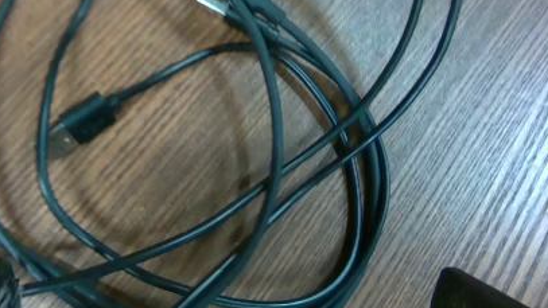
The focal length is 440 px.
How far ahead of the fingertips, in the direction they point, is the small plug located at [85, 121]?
About 6.6 cm.
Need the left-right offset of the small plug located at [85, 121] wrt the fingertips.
Left by 5.0 cm.
